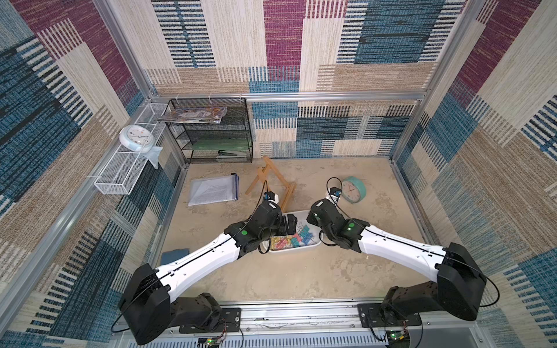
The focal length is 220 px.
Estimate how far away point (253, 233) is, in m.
0.611
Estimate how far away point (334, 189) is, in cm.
74.3
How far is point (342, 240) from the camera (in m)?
0.592
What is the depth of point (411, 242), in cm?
50.4
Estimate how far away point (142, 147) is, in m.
0.743
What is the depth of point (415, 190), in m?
1.096
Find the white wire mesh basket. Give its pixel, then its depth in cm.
(119, 175), 71.2 cm
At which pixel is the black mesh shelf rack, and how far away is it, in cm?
(200, 142), 111.6 cm
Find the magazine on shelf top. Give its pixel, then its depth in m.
(213, 115), 0.884 m
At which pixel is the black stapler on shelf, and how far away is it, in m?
(223, 152), 1.129 m
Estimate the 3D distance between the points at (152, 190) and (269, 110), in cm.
63.6
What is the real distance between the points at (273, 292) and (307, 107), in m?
0.797
